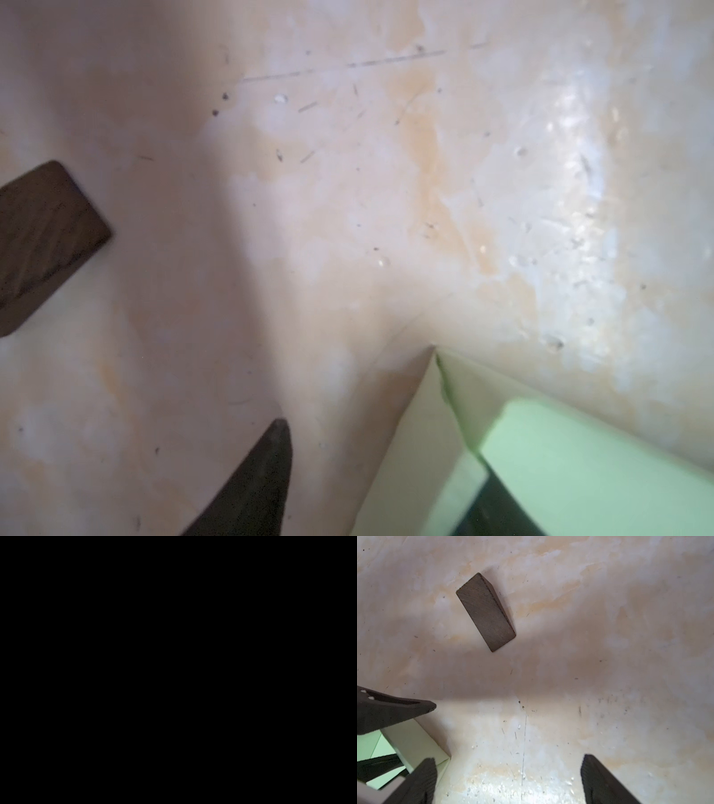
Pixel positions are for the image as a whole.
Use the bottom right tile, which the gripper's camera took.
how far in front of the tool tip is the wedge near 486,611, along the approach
around 0.120 m
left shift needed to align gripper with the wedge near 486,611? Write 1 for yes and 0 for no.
1
